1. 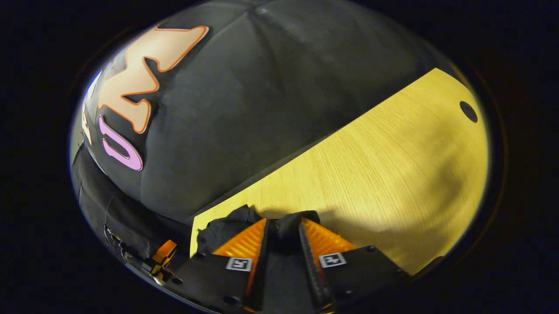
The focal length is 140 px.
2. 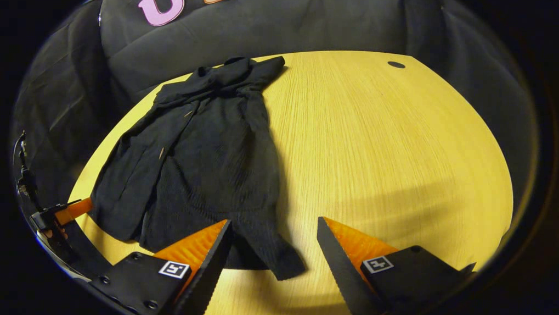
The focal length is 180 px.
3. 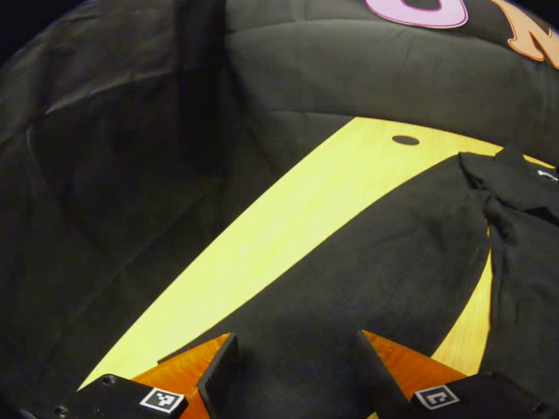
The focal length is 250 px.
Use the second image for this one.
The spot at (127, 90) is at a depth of 0.751 m.
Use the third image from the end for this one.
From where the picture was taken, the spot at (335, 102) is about 0.256 m away.
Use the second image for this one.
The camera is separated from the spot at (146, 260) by 0.059 m.
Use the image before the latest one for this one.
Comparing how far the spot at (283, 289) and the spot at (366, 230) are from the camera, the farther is the spot at (366, 230).
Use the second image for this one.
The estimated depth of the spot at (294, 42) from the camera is 0.549 m.
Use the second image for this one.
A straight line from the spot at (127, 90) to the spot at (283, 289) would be 1.304 m long.
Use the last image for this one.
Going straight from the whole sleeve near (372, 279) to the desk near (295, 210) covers 0.118 m.
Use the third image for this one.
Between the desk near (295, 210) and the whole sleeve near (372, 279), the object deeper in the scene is the desk.
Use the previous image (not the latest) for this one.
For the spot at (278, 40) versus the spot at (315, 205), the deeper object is the spot at (278, 40).
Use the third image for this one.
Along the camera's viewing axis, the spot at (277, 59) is 0.558 m out.
